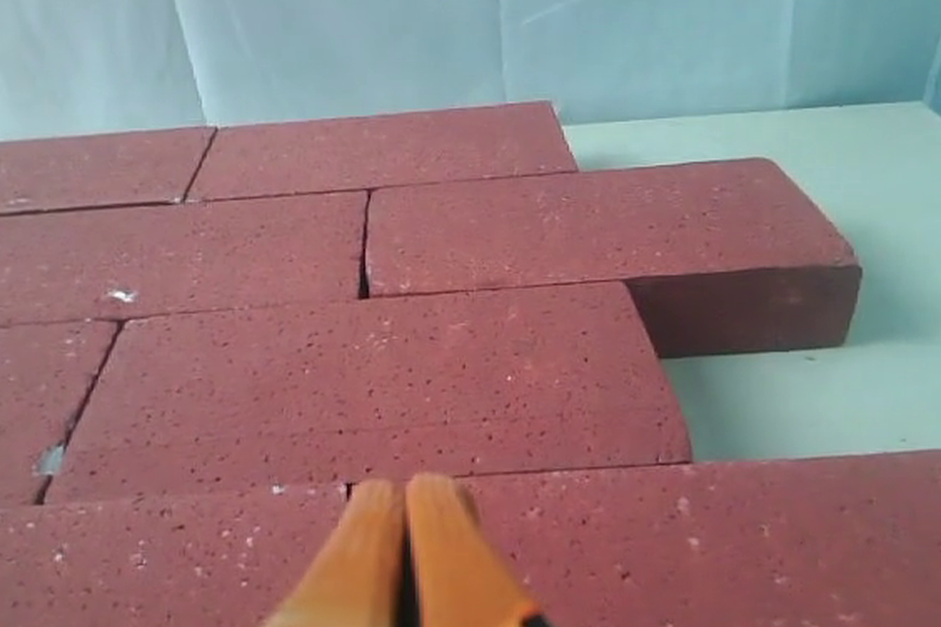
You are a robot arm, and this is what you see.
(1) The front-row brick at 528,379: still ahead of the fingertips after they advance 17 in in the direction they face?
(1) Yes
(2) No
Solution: 2
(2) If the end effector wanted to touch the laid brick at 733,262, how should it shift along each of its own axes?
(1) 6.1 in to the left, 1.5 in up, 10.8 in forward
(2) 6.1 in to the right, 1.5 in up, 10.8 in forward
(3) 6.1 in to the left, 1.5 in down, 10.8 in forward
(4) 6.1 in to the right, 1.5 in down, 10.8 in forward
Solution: 4
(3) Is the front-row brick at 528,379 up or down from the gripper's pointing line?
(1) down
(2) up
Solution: 1
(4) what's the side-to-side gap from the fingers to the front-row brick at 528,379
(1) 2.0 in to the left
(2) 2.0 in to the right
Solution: 2
